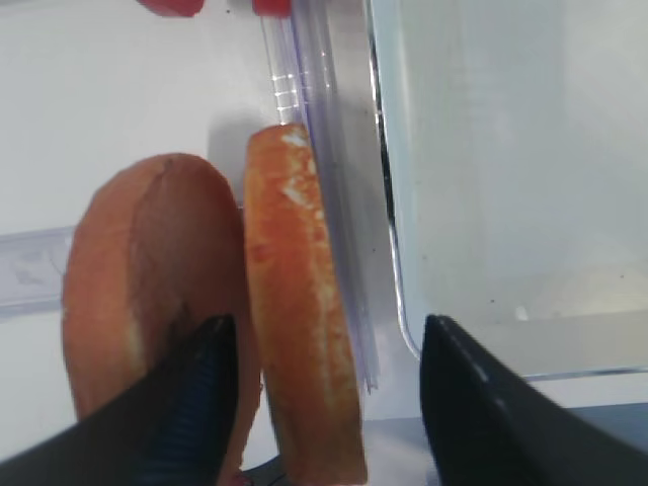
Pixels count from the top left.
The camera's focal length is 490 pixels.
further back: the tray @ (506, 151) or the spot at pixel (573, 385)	spot at pixel (573, 385)
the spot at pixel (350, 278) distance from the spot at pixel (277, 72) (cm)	8.3
